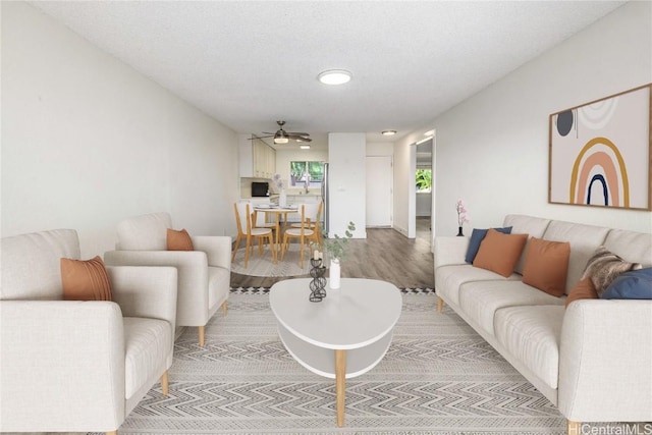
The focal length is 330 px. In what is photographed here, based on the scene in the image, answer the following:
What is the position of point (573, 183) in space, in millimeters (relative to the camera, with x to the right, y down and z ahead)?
(1910, -260, 2527)

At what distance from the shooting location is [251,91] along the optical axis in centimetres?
397

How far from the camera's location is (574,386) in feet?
4.39

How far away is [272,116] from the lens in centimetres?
536

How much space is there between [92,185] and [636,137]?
395cm

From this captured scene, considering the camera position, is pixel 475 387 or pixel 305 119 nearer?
pixel 475 387

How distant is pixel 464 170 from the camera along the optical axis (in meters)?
4.50

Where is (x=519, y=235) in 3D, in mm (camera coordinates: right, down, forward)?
(1517, 144, 2568)

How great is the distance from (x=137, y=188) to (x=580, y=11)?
4.01 meters

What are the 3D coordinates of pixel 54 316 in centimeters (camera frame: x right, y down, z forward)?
(-106, 38, 127)

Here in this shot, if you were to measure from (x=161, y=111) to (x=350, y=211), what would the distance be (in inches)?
171

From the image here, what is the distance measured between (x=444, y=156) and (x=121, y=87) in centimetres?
440

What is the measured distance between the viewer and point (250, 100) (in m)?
4.39

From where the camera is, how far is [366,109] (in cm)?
489

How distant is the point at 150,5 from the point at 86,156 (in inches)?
51.2

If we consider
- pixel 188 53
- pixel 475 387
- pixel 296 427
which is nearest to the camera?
pixel 296 427

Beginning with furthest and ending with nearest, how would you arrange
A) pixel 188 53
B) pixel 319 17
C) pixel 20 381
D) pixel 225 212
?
pixel 225 212 → pixel 188 53 → pixel 319 17 → pixel 20 381

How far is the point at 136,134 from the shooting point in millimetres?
3355

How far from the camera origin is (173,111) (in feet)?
13.7

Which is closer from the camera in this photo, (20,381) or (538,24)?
(20,381)

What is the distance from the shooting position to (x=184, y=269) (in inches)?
90.2

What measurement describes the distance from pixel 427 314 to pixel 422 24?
2.35 metres

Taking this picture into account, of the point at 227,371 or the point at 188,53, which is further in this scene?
the point at 188,53
